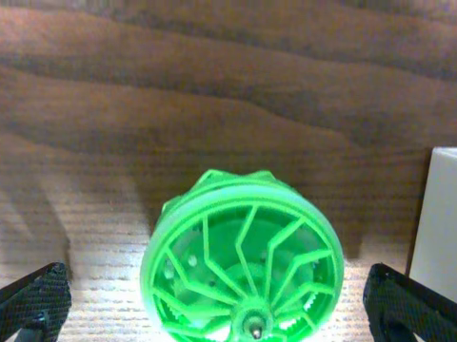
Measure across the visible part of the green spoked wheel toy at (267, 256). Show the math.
Real span ~ 5.4 cm
Edge pixels: (144, 256), (342, 256)
Span in the image = 342 - 144 = 198 px
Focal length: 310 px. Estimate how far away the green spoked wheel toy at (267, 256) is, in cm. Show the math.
Distance from the camera = focal length * real span / span in the image = 310 * 5.4 / 198 = 8.5 cm
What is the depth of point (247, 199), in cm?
7.9
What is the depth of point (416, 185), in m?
0.099
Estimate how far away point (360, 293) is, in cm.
10.9
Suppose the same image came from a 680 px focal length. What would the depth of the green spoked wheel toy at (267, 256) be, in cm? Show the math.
Distance from the camera = focal length * real span / span in the image = 680 * 5.4 / 198 = 18.5 cm
